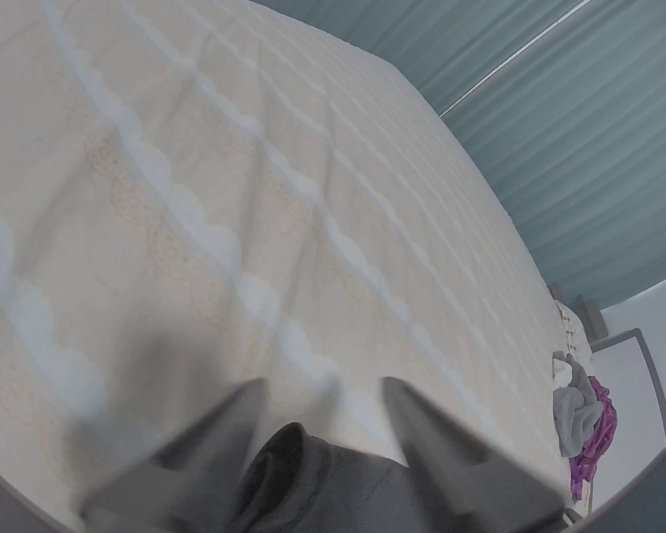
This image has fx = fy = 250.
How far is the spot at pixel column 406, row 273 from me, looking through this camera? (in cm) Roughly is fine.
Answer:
around 20 cm
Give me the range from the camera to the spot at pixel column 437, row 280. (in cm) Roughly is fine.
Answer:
around 23 cm
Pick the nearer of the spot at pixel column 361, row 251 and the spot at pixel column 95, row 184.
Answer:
the spot at pixel column 95, row 184
